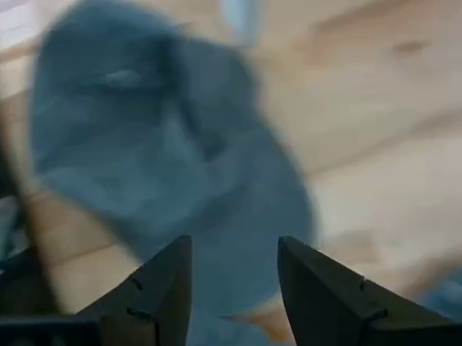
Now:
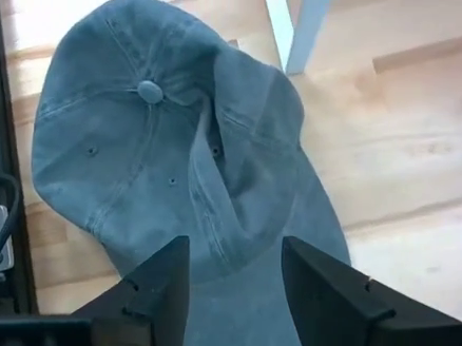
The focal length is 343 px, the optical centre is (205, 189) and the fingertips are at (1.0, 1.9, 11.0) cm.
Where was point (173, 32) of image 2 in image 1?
[131, 28]
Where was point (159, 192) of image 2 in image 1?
[145, 167]
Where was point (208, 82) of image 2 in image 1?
[173, 67]
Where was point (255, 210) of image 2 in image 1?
[228, 170]
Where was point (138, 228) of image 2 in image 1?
[133, 200]
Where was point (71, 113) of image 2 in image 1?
[55, 109]
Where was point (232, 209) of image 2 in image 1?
[209, 172]
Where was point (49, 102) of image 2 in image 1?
[38, 100]
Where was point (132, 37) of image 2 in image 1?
[97, 36]
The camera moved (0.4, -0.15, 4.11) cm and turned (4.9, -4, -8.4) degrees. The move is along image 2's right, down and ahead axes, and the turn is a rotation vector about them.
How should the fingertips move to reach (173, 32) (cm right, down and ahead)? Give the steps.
Same point in image 1: (131, 28)
Lens distortion: small
Corrected for the turn = (131, 28) rotated by (-4.9, 4, 8.4) degrees = (179, 57)
Shift in y = 57 - 32 = 25 px
Pixels from centre = 57 - 189 = -132 px
Depth = (focal length * move down - pixels from centre * move ahead) / shift = (343 * (-0.15) - (-132) * 4.11) / 25 = (-51.45 - (-542.52)) / 25 = 491.07 / 25 = 19.6 cm
Right of the camera = (x - centre x) * depth / focal length = (173 - 205) * 19.6 / 343 = -1.8 cm
Down from the camera = (y - centre y) * depth / focal length = (32 - 189) * 19.6 / 343 = -9.0 cm
From the fingertips = (right, down, depth) - fingertips = (-1.8, -9.0, 19.6) - (1.0, 1.9, 11.0) = (-2.8, -10.9, 8.6) cm
Between the fingers? no
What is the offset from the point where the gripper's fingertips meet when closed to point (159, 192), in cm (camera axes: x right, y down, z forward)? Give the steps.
Same point in image 1: (145, 167)
Lens distortion: small
Corrected for the turn = (145, 167) rotated by (-4.9, 4, 8.4) degrees = (171, 190)
Shift in x = 171 - 159 = 12 px
Pixels from centre = 171 - 205 = -34 px
Depth = (focal length * move right - pixels from centre * move ahead) / shift = (343 * 0.4 - (-34) * 4.11) / 12 = (137.2 - (-139.74)) / 12 = 276.94 / 12 = 23.1 cm
Right of the camera = (x - centre x) * depth / focal length = (159 - 205) * 23.1 / 343 = -3.1 cm
Down from the camera = (y - centre y) * depth / focal length = (192 - 189) * 23.1 / 343 = 0.2 cm
From the fingertips = (right, down, depth) - fingertips = (-3.1, 0.2, 23.1) - (1.0, 1.9, 11.0) = (-4.1, -1.7, 12.1) cm
Between the fingers? no
